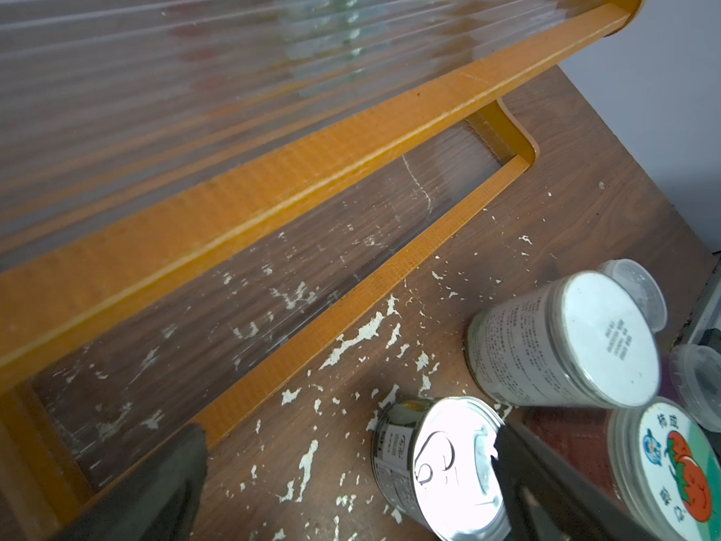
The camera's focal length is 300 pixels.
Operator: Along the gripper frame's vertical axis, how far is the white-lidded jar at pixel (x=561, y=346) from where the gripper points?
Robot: 4.1cm down
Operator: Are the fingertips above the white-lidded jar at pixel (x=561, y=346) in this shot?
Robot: no
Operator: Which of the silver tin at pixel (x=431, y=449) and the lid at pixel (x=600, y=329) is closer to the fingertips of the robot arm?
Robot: the silver tin
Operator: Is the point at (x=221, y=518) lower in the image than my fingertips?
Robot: yes
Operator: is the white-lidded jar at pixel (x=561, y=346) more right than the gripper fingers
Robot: yes
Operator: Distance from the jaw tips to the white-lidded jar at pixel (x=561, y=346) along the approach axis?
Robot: approximately 8.8cm
